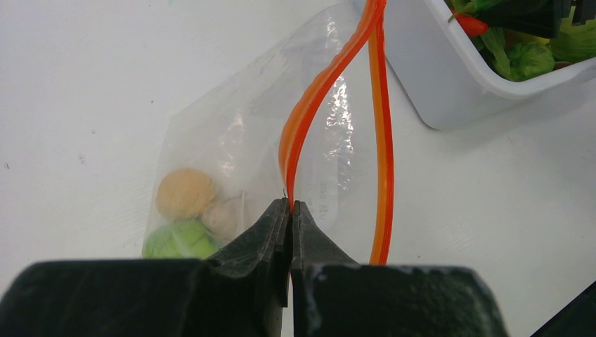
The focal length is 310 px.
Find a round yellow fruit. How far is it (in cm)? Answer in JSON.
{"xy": [187, 191], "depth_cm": 34.4}
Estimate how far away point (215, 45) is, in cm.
42.2
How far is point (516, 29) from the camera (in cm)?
33.1
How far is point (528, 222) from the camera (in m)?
0.41
